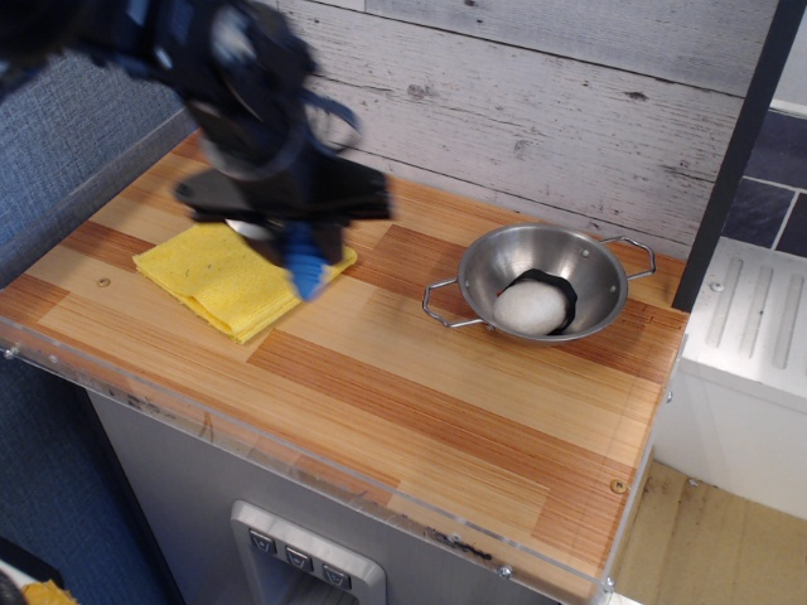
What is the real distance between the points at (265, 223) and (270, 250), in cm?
1.6
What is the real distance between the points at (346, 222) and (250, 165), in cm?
7.8
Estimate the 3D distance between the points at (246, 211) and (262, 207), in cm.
2.0
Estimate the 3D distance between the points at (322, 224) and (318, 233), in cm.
0.9
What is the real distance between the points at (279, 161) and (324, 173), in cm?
4.8
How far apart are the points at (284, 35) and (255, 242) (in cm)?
12.2
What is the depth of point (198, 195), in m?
0.357
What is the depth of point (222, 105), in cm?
27.6
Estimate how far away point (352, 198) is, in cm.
34.9
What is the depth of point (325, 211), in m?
0.362
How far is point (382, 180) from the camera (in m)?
0.348
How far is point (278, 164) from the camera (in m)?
0.308
